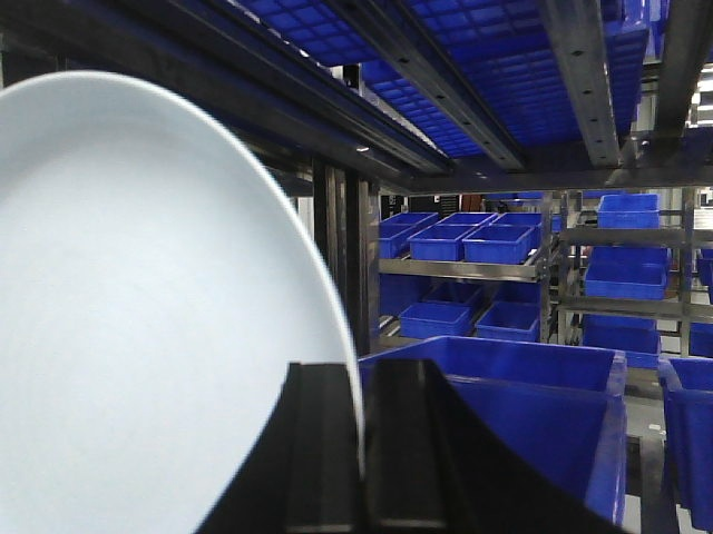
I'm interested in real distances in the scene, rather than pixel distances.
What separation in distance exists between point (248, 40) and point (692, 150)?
71.1cm

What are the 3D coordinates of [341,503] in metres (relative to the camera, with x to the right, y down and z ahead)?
(-0.002, 0.036, 0.077)

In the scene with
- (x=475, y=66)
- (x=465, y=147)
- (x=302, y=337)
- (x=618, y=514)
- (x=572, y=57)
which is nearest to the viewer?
(x=302, y=337)

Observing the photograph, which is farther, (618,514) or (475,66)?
(475,66)

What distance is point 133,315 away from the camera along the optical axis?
0.566 ft

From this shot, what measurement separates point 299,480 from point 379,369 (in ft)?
0.111

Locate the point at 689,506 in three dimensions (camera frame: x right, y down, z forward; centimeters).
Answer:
(40.4, 31.5, 67.4)

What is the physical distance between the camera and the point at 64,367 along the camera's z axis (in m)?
0.180

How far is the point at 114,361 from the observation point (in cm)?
17.5

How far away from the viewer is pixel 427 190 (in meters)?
1.027

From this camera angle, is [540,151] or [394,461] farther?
[540,151]

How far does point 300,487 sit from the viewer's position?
0.263 ft

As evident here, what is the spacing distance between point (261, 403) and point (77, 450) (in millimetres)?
67

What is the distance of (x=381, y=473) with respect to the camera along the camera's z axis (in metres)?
0.085

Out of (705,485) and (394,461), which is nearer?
(394,461)

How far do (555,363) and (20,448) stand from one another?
96.4 centimetres

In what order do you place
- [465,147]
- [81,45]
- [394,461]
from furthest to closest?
[465,147], [81,45], [394,461]

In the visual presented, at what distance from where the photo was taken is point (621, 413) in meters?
0.505

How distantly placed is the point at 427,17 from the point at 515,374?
2.403ft

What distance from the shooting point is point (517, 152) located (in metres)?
0.903

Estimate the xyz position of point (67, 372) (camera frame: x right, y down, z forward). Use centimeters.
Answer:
(-9.3, 4.0, 18.0)

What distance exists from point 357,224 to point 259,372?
2.669 feet

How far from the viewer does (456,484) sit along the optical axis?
77mm
